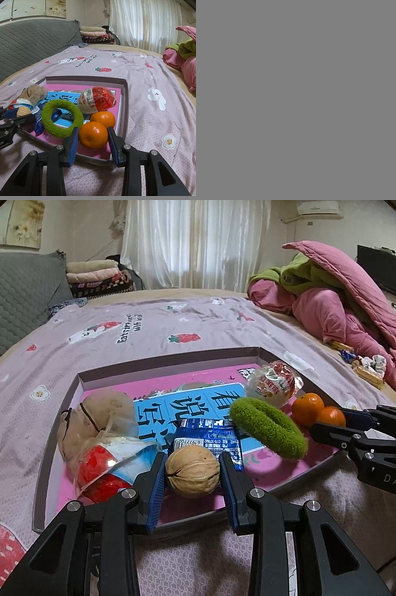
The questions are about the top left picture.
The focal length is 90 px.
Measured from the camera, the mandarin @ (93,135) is 10 centimeters away.
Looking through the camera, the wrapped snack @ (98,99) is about 16 centimeters away.
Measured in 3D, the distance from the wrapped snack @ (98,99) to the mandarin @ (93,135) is 7 centimeters.
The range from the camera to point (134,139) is 13 centimeters.
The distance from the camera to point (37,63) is 65 centimeters.
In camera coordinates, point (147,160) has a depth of 6 centimeters.
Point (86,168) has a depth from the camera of 10 centimeters.
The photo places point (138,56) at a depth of 62 centimeters.
